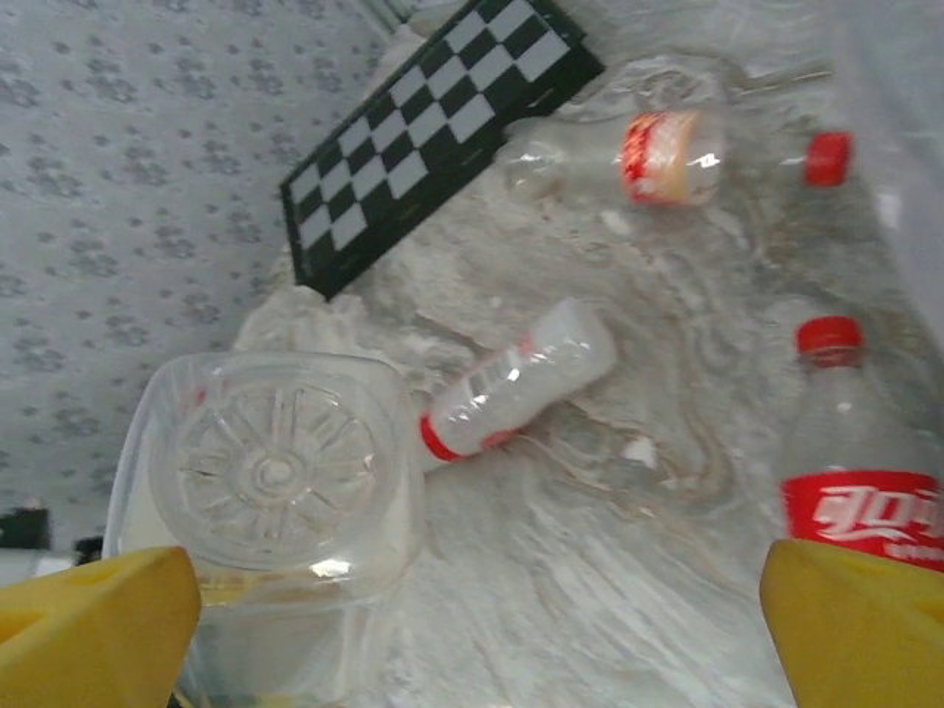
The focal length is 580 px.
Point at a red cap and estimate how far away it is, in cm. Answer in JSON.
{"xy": [831, 148], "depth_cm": 32.5}
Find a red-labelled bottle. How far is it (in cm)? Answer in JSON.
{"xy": [857, 471], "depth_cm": 24.4}
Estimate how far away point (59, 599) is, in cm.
7.3
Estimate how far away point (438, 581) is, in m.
0.41
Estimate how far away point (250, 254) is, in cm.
74.3
